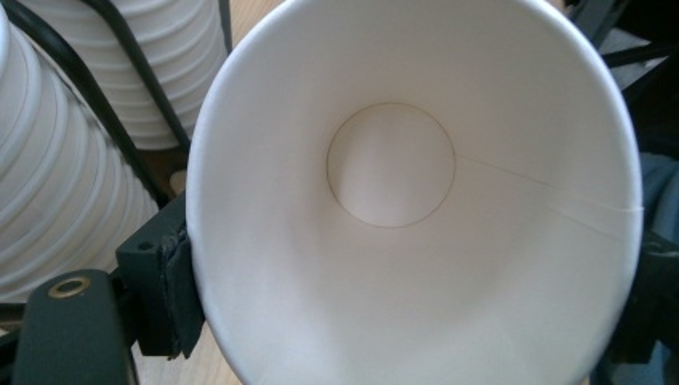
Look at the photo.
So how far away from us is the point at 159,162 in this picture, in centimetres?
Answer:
The camera is 21 centimetres from the point at 159,162.
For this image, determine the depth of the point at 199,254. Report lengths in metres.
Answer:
0.07 metres or so.
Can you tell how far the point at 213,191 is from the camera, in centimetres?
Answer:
Maybe 7 centimetres.
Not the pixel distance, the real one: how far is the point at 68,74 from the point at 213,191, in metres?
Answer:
roughly 0.09 metres
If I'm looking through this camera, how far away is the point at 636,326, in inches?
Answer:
3 inches, roughly.
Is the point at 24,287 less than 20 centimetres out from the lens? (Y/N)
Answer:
Y
